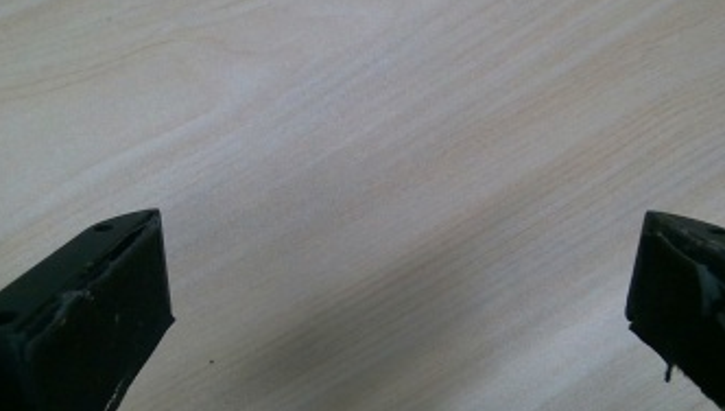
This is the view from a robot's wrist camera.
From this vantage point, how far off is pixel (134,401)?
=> Depth: 12.8cm.
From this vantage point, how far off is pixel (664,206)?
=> Depth: 14.9cm.
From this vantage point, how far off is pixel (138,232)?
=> Depth: 8.1cm.
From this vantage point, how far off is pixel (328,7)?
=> Depth: 15.6cm.
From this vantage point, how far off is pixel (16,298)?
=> Depth: 6.1cm.
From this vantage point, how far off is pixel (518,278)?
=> Depth: 14.1cm.
